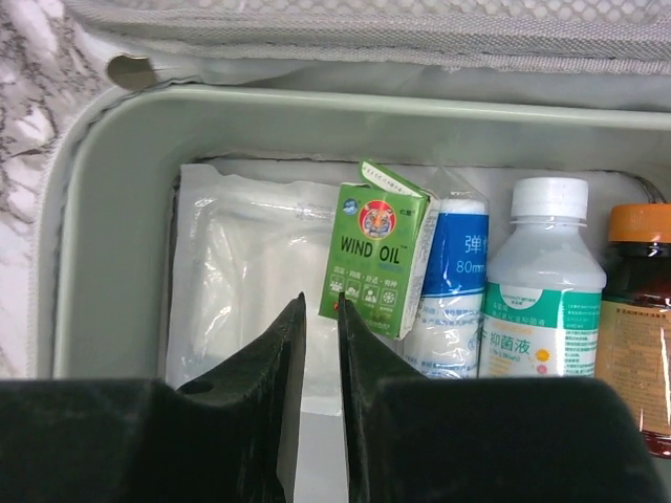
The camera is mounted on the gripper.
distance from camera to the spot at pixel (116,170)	0.143 m
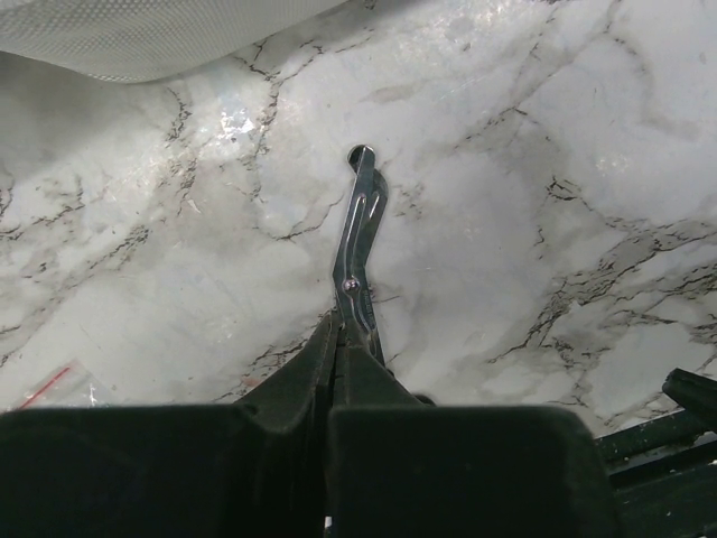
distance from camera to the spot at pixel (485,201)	0.176 m
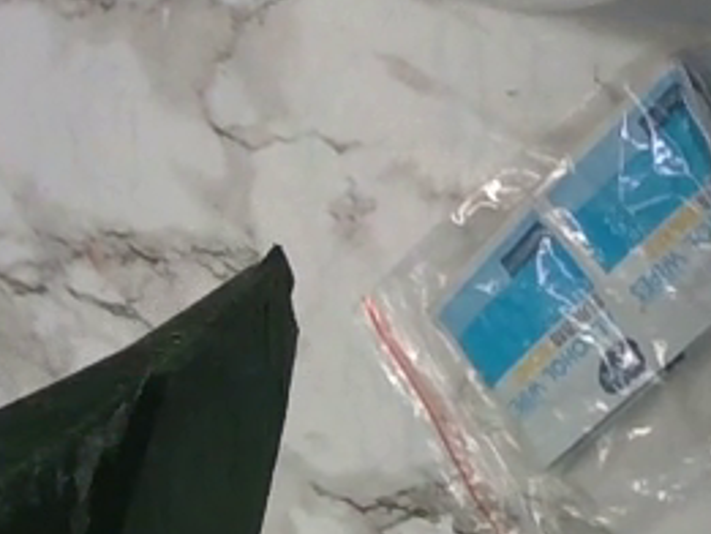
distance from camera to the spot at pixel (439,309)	0.278 m
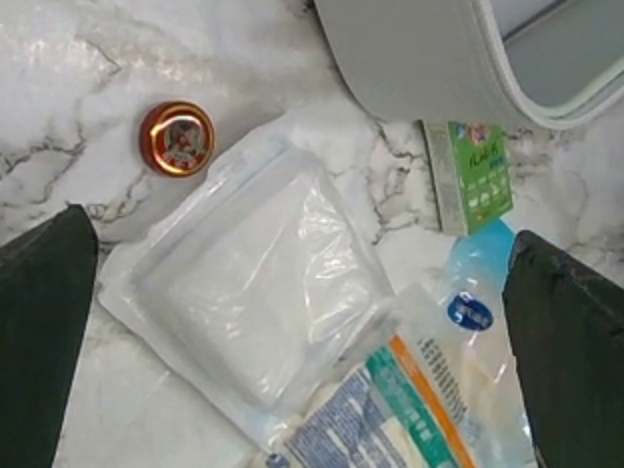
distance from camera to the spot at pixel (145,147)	0.259 m
